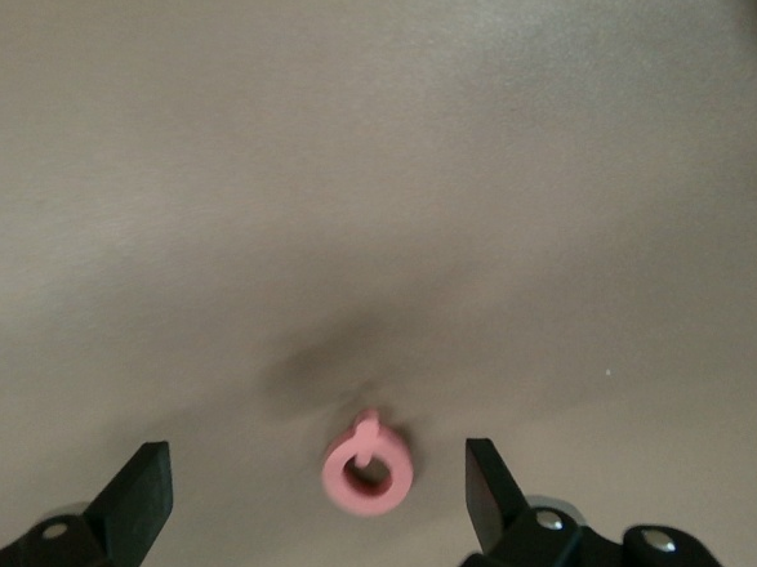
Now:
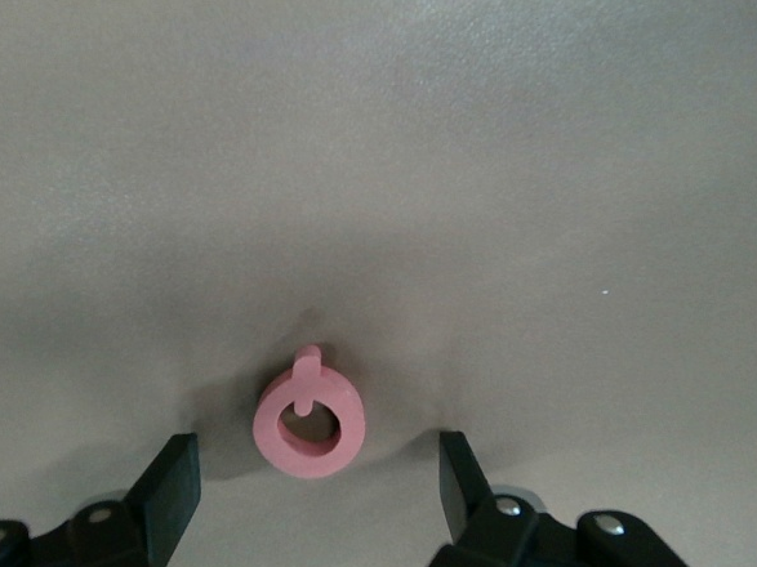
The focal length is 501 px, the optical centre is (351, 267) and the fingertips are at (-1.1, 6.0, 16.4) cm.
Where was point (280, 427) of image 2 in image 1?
[344, 474]
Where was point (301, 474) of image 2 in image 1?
[359, 512]
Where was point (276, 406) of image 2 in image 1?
[342, 458]
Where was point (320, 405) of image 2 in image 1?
[377, 457]
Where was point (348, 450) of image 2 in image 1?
[398, 492]
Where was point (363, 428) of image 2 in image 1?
[411, 476]
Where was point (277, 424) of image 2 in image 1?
[342, 472]
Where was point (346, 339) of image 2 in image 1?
[397, 403]
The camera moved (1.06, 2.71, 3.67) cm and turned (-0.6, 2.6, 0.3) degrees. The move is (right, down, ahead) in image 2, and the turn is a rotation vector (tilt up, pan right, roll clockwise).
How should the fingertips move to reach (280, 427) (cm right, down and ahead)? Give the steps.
Same point in image 1: (344, 474)
Lens distortion: small
Without the rotation = (344, 474) rotated by (0.6, -2.6, -0.3) degrees = (322, 468)
Shift in x = 322 - 280 = 42 px
Pixels from centre = 322 - 351 = -29 px
Depth = (focal length * move right - pixels from centre * move ahead) / shift = (501 * 1.06 - (-29) * 3.67) / 42 = (531.06 - (-106.43)) / 42 = 637.49 / 42 = 15.2 cm
Right of the camera = (x - centre x) * depth / focal length = (280 - 351) * 15.2 / 501 = -2.2 cm
Down from the camera = (y - centre y) * depth / focal length = (427 - 267) * 15.2 / 501 = 4.9 cm
Offset = (right, down, depth) - fingertips = (-2.2, 4.9, 15.2) - (-1.1, 6.0, 16.4) = (-1.1, -1.1, -1.2) cm
Would closing now pinch that exact spot? maybe
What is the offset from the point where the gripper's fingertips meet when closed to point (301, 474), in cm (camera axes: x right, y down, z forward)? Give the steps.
Same point in image 1: (359, 512)
Lens distortion: small
Without the rotation = (359, 512) rotated by (0.6, -2.6, -0.3) degrees = (338, 506)
Shift in x = 338 - 301 = 37 px
Pixels from centre = 338 - 351 = -13 px
Depth = (focal length * move right - pixels from centre * move ahead) / shift = (501 * 1.06 - (-13) * 3.67) / 37 = (531.06 - (-47.71)) / 37 = 578.77 / 37 = 15.6 cm
Right of the camera = (x - centre x) * depth / focal length = (301 - 351) * 15.6 / 501 = -1.6 cm
Down from the camera = (y - centre y) * depth / focal length = (474 - 267) * 15.6 / 501 = 6.4 cm
Offset = (right, down, depth) - fingertips = (-1.6, 6.4, 15.6) - (-1.1, 6.0, 16.4) = (-0.5, 0.4, -0.8) cm
Would closing now pinch that exact spot? yes
